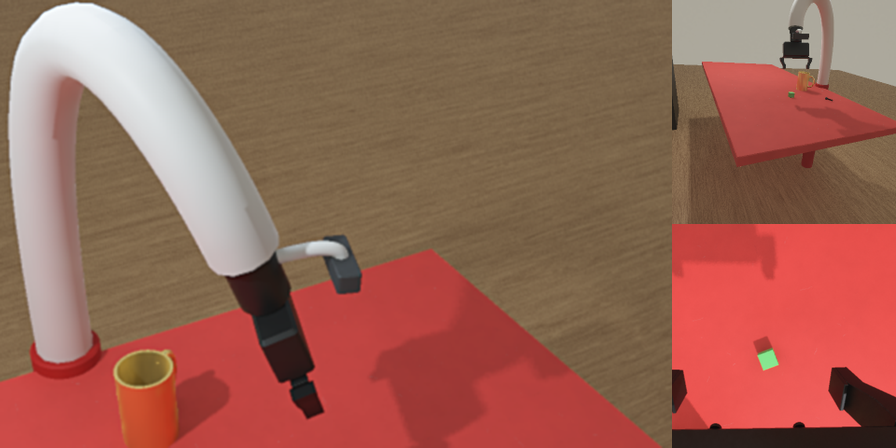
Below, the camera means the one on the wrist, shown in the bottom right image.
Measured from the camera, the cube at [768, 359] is 24.7 centimetres away.
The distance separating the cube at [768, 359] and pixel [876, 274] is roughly 19.6 centimetres.
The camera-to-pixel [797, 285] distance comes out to 26.9 centimetres.
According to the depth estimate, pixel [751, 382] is 26.9 centimetres from the camera.
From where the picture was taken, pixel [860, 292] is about 27.7 centimetres away.
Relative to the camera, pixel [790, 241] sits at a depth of 26.5 centimetres.
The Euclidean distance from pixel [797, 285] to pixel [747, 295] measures 7.5 centimetres.
